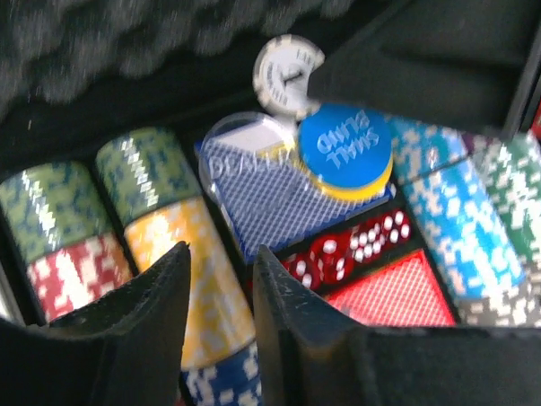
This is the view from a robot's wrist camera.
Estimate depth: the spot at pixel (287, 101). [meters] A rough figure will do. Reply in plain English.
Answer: The spot at pixel (287, 101) appears at a camera distance of 0.19 meters.
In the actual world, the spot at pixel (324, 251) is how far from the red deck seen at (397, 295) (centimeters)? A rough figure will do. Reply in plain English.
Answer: The real-world distance between the spot at pixel (324, 251) and the red deck seen at (397, 295) is approximately 4 centimeters.
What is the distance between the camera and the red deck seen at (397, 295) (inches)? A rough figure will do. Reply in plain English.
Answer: From where the picture was taken, the red deck seen at (397, 295) is about 8 inches away.
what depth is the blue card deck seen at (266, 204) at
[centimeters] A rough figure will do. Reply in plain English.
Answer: From where the picture was taken, the blue card deck seen at (266, 204) is about 19 centimeters away.
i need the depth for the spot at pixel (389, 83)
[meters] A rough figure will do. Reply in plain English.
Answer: The range from the camera to the spot at pixel (389, 83) is 0.15 meters.
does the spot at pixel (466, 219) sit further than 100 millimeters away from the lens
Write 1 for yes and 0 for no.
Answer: 1
